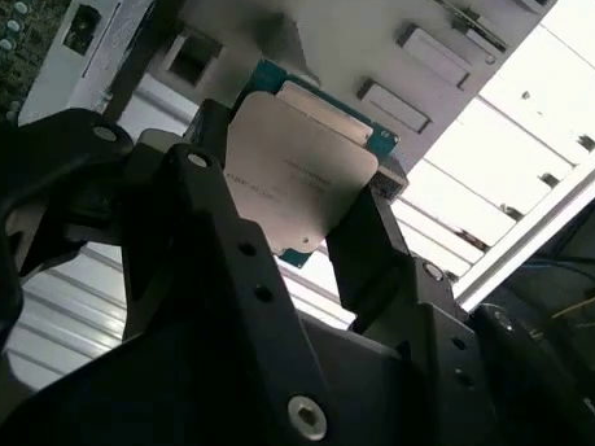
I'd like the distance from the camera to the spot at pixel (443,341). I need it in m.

The spot at pixel (443,341) sits 0.094 metres from the camera.

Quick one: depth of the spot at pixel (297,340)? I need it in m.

The camera is separated from the spot at pixel (297,340) by 0.073 metres.

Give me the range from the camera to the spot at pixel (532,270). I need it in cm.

The depth of the spot at pixel (532,270) is 150.4 centimetres.

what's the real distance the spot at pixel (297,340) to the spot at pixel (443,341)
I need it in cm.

A string stretched from the spot at pixel (297,340) to the spot at pixel (443,341) would measure 3.3 centimetres.

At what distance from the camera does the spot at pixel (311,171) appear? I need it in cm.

The spot at pixel (311,171) is at a depth of 14.2 centimetres.

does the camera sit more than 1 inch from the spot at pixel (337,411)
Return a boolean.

true

